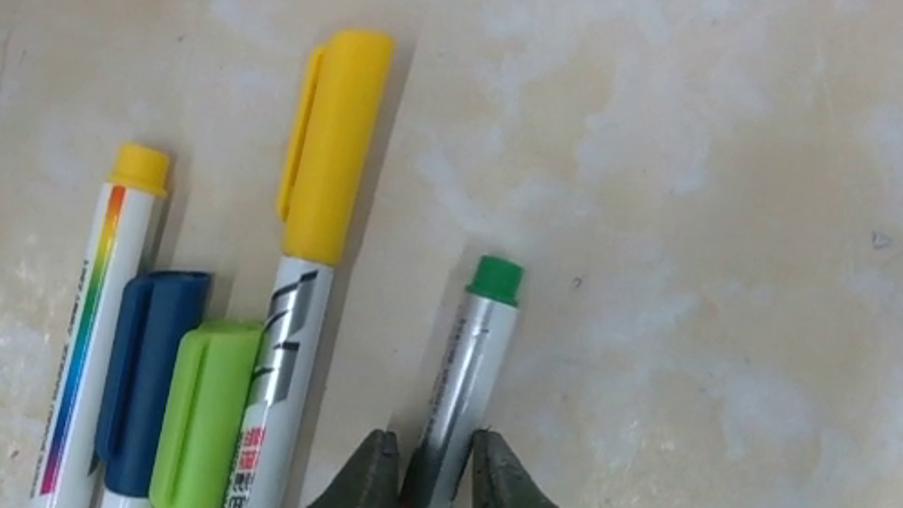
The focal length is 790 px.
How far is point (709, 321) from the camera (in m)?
0.157
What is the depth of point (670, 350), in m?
0.157
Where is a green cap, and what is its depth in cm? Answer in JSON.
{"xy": [217, 354], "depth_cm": 13.8}
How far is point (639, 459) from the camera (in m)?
0.158
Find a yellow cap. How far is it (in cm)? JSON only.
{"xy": [346, 71], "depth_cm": 13.8}
